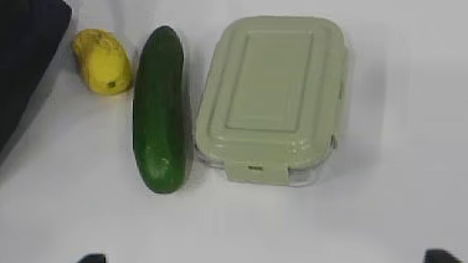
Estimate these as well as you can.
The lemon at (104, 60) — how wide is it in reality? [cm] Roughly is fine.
Approx. 4cm.
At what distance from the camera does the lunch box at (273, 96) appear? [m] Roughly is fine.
Approx. 0.44m.
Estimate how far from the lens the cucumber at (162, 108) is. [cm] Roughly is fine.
Approx. 47cm.
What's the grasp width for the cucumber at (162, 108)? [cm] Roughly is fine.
Approx. 4cm.
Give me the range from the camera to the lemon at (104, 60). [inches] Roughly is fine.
Approx. 20in.
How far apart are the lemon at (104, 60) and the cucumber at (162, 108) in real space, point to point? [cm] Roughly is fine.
Approx. 8cm.
